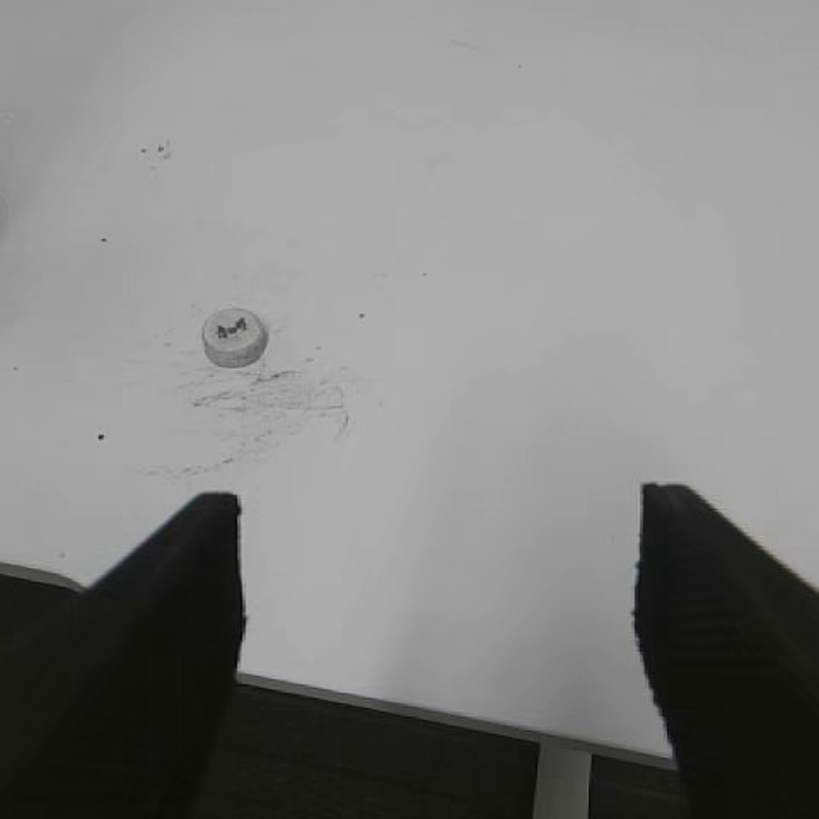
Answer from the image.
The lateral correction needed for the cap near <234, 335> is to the left.
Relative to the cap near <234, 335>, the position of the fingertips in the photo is lower.
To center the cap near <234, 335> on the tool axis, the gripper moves 3.9 inches to the left and 3.2 inches down.
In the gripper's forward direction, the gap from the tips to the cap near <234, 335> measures 11.5 inches.
